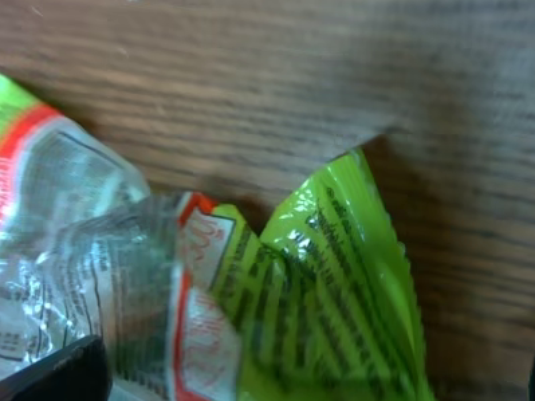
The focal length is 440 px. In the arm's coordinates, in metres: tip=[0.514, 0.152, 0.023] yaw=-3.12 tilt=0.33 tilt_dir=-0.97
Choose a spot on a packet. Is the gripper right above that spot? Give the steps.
Packet: at (258, 326)
Spot straight below the gripper: (316, 361)
Offset right in the picture ~ -0.012 m
Offset up in the picture ~ 0.009 m
Picture right, in the arm's axes = (cos(yaw), sin(yaw)) = (cos(-3.12), sin(-3.12)) = (-1.000, -0.022)
Picture up, in the arm's axes = (-sin(yaw), cos(yaw)) = (0.022, -1.000)
Move = offset right * picture right + offset up * picture up = -0.012 * (-1.000, -0.022) + 0.009 * (0.022, -1.000) = (0.012, -0.009) m
New position = tip + move = (0.514, 0.152) + (0.012, -0.009) = (0.526, 0.143) m
Distance to move = sqrt(0.012**2 + (-0.009)**2) = 0.015 m
Lined up (within 0.02 m)? 0.015 < 0.02, so yes
